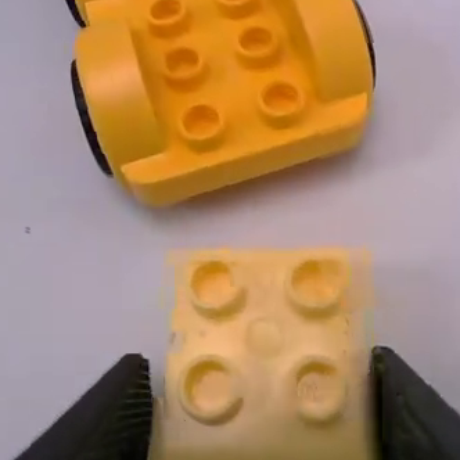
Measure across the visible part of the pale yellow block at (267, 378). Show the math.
True size ≈ 3.1 cm
Edges: (165, 378), (366, 378)
Size in pixels = 366 - 165 = 201 px
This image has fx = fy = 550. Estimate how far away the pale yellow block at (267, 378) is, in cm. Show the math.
Depth = focal length × true size / size in pixels = 550 × 3.1 / 201 = 8.5 cm
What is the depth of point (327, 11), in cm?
10.6
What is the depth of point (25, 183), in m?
0.13
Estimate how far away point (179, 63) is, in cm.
11.6
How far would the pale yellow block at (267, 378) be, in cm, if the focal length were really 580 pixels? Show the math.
Depth = focal length × true size / size in pixels = 580 × 3.1 / 201 = 8.9 cm
